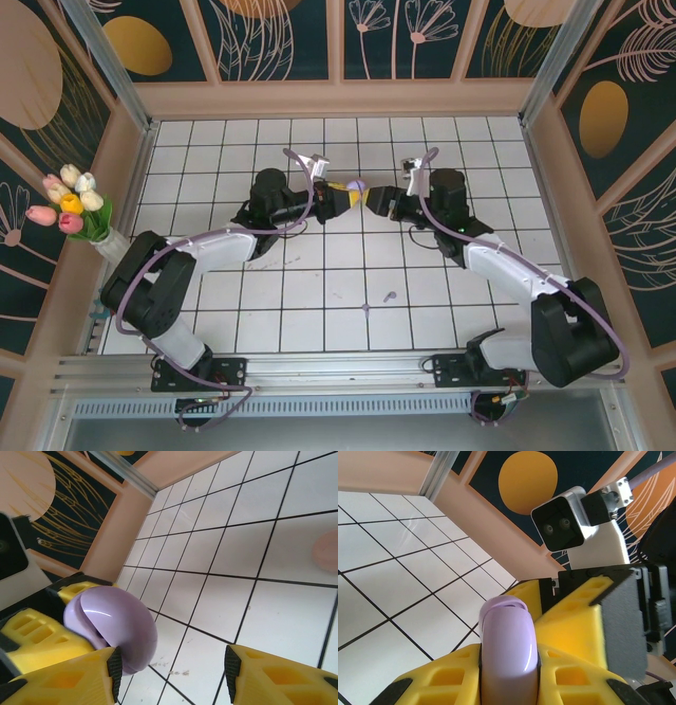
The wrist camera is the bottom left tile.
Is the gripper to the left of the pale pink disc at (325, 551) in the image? yes
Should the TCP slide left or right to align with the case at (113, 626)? left
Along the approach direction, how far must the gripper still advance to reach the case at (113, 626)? 0.7 cm
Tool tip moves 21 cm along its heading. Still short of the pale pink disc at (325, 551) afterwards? no
